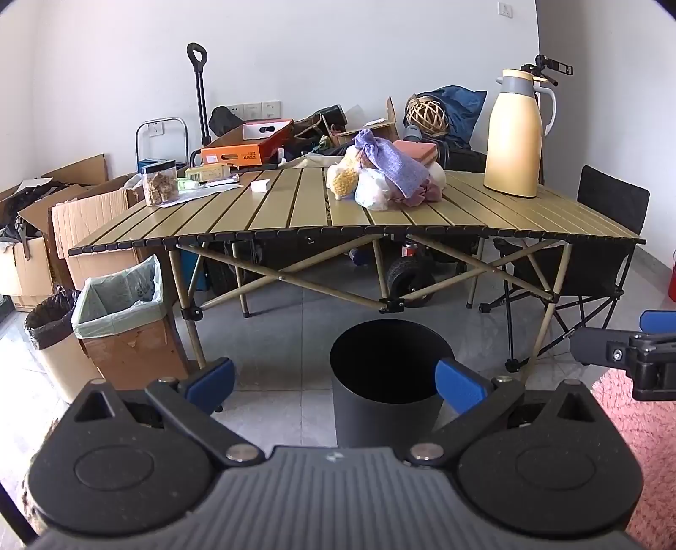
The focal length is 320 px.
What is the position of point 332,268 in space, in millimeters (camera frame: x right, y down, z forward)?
(-19, -63, 1416)

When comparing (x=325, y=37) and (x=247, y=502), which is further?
(x=325, y=37)

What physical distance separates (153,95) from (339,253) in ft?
4.635

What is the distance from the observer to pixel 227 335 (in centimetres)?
100.5

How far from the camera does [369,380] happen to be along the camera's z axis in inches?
26.35

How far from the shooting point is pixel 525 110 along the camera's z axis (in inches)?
21.70

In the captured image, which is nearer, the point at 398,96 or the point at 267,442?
the point at 267,442

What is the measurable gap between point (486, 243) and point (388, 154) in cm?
127.9

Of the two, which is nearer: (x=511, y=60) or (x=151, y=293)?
(x=151, y=293)

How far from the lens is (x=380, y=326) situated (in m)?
0.616

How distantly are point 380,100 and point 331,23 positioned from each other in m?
0.458

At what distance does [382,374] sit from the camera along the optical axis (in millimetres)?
669

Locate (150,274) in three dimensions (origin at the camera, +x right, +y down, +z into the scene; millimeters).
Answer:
(-486, -21, 724)

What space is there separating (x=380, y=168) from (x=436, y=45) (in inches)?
49.66

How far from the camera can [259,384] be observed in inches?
32.29

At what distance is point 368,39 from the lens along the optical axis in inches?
44.96

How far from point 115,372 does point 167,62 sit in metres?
1.425

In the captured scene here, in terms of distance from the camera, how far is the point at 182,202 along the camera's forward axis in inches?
24.00

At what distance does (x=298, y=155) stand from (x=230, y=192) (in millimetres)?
425

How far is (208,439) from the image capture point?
6.3cm

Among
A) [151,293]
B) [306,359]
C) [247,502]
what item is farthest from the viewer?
[306,359]

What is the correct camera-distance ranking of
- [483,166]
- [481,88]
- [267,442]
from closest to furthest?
[267,442] → [483,166] → [481,88]

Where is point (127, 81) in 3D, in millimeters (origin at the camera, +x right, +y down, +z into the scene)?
(-1070, -1031, 1096)
